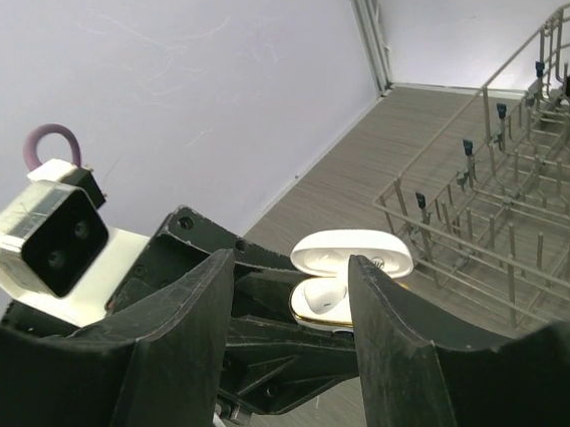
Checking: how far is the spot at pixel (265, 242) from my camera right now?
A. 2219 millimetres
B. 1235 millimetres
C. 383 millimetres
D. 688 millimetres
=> D. 688 millimetres
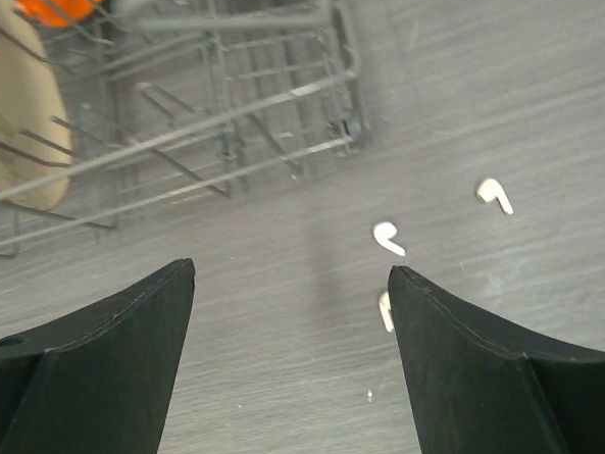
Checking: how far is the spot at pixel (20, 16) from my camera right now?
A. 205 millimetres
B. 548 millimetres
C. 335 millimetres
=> C. 335 millimetres
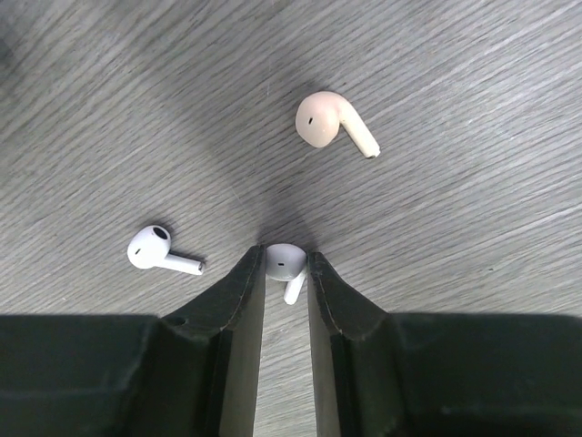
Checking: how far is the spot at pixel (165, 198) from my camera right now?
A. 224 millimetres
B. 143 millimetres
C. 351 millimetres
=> B. 143 millimetres
